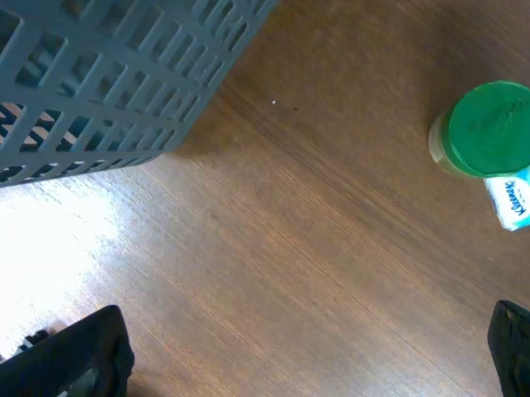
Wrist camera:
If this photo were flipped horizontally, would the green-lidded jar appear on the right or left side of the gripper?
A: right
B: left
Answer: B: left
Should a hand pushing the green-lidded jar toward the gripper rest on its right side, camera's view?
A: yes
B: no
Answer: A: yes
